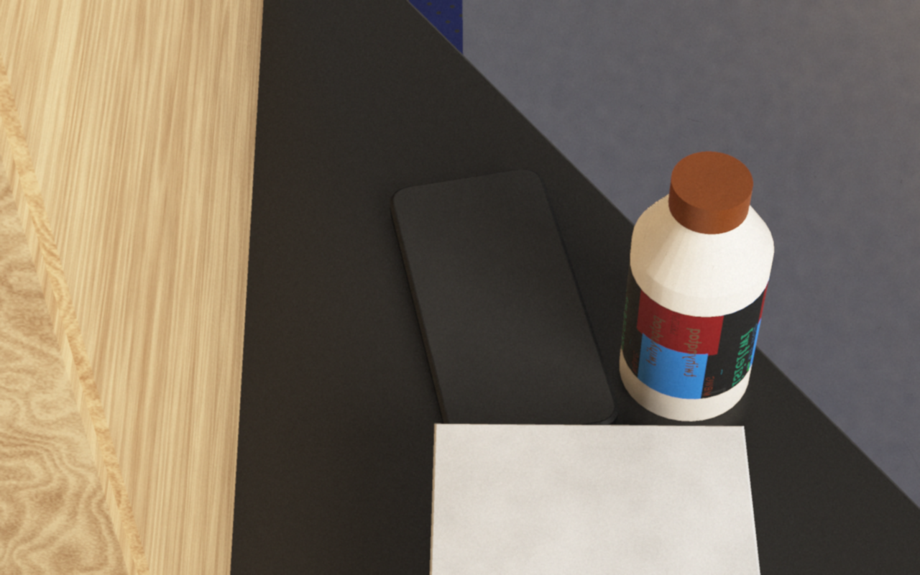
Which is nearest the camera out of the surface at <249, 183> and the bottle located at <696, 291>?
bottle located at <696, 291>
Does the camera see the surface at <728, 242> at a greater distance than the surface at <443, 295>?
no
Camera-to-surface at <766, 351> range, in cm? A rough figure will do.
129
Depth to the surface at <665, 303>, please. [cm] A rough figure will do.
65
